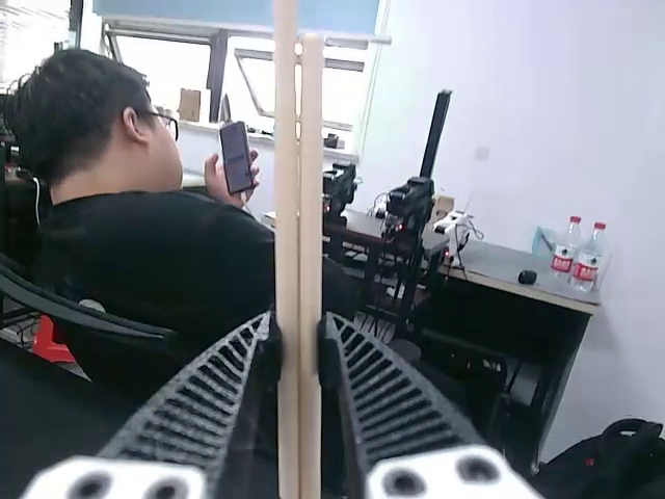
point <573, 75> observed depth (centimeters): 118.3
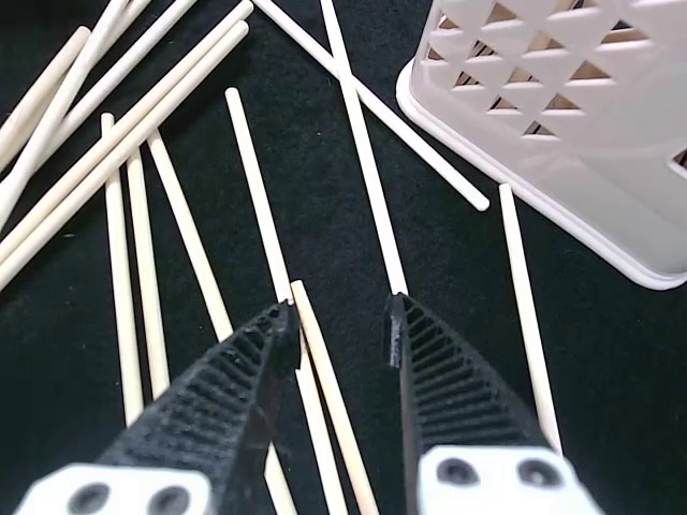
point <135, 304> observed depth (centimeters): 17.4
